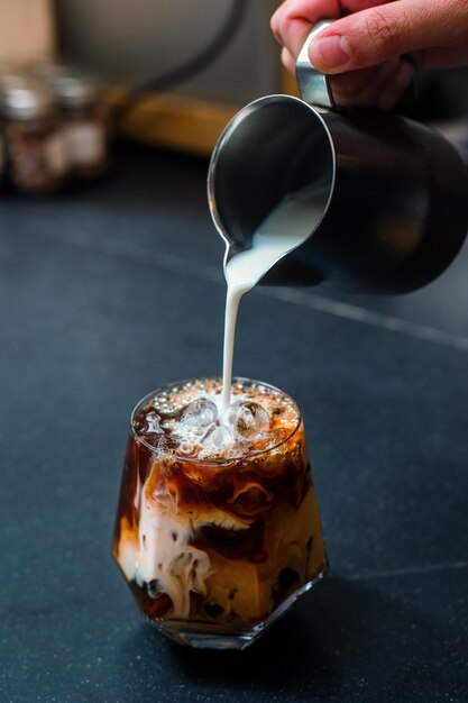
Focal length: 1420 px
The estimated width of the ice cube near (x=248, y=419) is 19 mm.
Along its longest axis, the glass jar near (x=82, y=122) measures 103 mm.
Of the glass jar near (x=82, y=122) and the ice cube near (x=248, y=419), the one sitting further away is the glass jar.
The segment joining the ice cube near (x=248, y=419) and the glass jar near (x=82, y=122) has a length of 762 mm.
